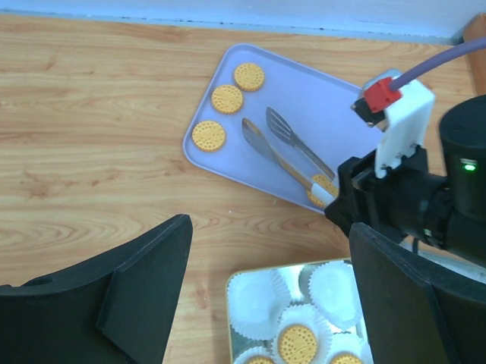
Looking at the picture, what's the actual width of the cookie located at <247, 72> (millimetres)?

My estimate is 47 mm.

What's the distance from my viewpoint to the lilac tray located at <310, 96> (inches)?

Estimated at 20.6 in.

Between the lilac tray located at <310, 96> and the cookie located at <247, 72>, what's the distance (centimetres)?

Around 10.7 cm.

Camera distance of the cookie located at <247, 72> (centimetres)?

I'd say 51.2 cm.

